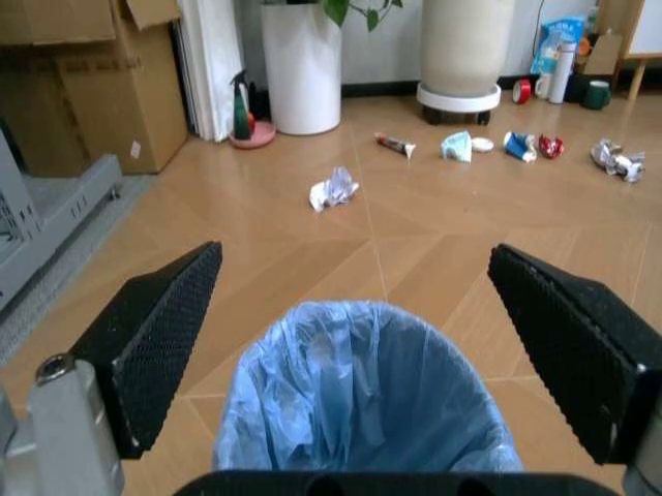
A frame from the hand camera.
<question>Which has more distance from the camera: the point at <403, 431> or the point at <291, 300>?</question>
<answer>the point at <291, 300></answer>
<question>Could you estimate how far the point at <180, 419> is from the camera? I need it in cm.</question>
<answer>54.9 cm</answer>
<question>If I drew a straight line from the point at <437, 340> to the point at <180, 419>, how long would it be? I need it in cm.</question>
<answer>43.8 cm</answer>
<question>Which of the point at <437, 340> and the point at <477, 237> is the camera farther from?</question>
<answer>the point at <477, 237></answer>
